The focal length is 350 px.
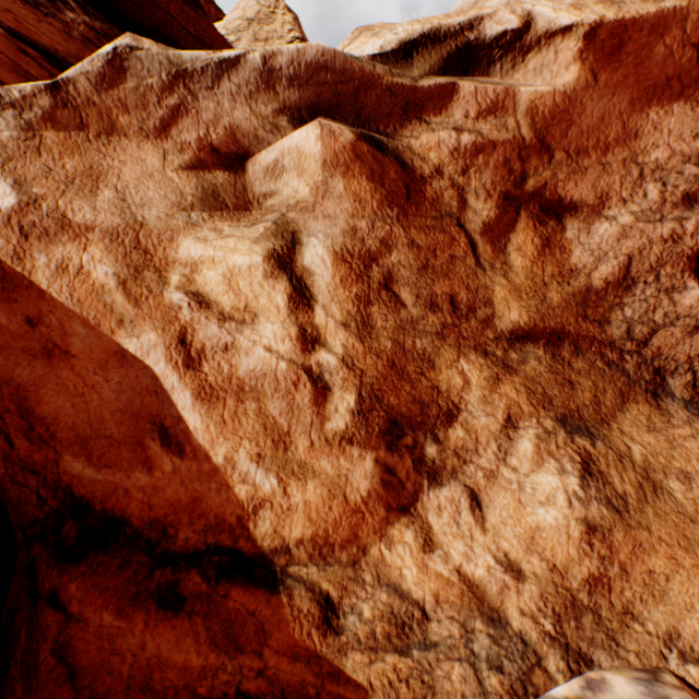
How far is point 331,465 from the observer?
4.01 m

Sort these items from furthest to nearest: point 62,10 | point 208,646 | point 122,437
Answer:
point 62,10 → point 122,437 → point 208,646

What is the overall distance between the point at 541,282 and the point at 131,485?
18.5 ft

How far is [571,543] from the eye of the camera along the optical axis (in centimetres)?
416

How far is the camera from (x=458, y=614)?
3965 mm

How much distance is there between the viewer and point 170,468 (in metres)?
3.80

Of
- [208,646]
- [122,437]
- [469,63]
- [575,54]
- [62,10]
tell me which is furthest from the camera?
[62,10]

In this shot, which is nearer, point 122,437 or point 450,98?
point 122,437

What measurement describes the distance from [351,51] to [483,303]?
14.1 ft

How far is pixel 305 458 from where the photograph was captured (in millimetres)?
3965

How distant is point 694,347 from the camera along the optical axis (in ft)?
16.3

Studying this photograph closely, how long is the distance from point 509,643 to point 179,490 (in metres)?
4.07

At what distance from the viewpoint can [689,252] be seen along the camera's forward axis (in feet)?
15.4

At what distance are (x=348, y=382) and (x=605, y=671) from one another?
4.39 meters

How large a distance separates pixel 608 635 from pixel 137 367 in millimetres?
6296

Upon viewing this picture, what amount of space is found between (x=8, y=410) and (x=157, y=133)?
3.75 m

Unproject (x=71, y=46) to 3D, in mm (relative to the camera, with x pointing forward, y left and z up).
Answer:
(7789, 6195, 6755)

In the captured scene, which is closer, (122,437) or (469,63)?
(122,437)

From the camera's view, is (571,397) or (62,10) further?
(62,10)

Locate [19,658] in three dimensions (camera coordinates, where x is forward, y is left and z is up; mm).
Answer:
(3180, 3006, -2807)

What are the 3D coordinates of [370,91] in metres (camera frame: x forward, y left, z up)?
(4.46, -0.27, 3.29)

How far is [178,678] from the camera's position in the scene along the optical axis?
10.5 ft

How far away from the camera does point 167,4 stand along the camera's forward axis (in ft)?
30.1
